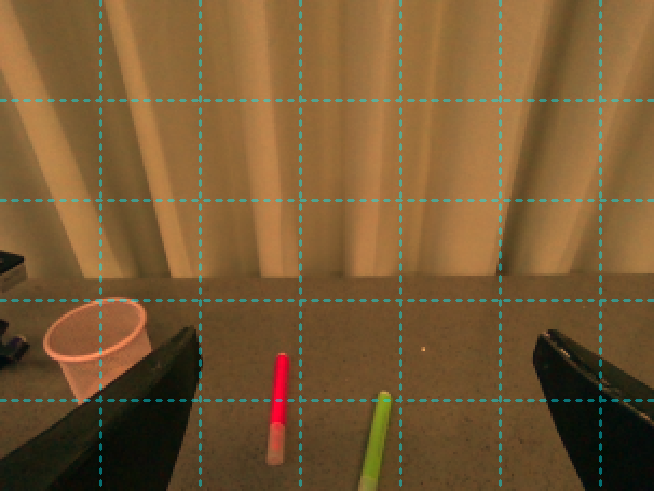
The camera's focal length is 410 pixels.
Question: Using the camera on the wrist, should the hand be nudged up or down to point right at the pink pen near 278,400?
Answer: down

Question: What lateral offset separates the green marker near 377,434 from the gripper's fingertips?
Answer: 3.9cm to the right

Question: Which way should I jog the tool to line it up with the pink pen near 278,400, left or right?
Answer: left

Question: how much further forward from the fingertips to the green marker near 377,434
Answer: 17.0cm

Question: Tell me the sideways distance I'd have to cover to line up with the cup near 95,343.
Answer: 25.0cm to the left

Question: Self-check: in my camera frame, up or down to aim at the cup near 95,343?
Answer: down

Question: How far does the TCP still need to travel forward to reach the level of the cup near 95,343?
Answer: 23.9cm

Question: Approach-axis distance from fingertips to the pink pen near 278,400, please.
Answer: 21.0cm

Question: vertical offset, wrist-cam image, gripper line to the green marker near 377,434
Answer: 27.5cm down

